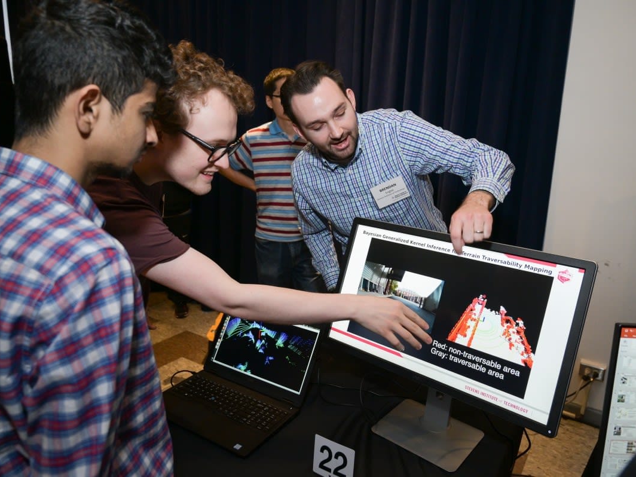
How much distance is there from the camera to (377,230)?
110 cm

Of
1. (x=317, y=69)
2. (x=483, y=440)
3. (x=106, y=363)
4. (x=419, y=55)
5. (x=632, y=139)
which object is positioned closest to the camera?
(x=106, y=363)

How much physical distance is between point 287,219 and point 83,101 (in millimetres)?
2128

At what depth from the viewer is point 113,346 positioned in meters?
0.54

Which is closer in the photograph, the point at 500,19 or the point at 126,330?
the point at 126,330

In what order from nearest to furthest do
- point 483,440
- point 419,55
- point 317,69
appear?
point 483,440
point 317,69
point 419,55

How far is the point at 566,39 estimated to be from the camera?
2041 millimetres

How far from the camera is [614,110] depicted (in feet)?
6.49

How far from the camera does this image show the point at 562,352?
83cm

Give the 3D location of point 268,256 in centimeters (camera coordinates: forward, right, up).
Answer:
(285, -32, -12)

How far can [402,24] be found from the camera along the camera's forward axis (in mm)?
2490

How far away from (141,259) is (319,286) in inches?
83.1

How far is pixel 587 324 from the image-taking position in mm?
2161

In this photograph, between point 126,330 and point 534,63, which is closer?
point 126,330

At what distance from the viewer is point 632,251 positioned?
201 centimetres

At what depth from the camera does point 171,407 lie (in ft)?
3.57

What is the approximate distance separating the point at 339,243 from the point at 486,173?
52.4 inches

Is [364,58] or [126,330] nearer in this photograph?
[126,330]

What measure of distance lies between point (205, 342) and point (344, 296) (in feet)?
7.58

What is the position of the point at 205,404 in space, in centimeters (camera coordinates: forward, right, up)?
(110, -28, -41)

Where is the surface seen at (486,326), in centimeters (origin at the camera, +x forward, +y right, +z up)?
(92, 35, -18)

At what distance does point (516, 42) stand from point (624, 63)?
1.55ft

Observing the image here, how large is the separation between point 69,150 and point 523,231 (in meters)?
2.16
